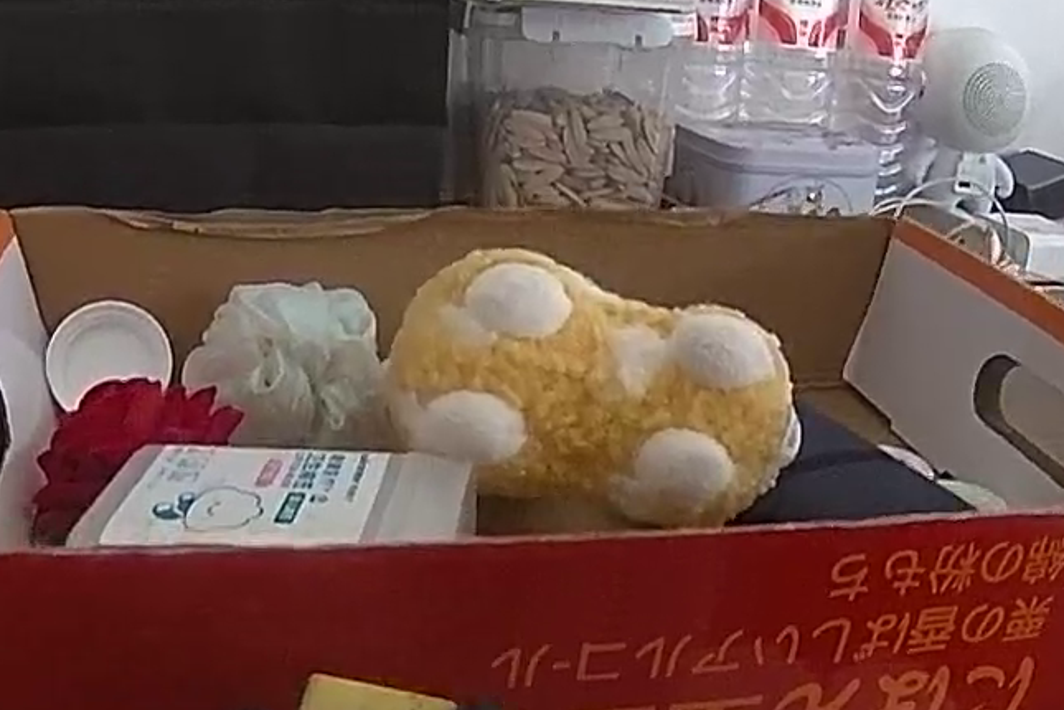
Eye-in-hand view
Does the yellow plush toy measure wider than 3 centimetres? Write 1 for yes and 0 for no.
=> 1
Tell me whether the white lid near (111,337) is left or right of the yellow plush toy in the image.
=> Left
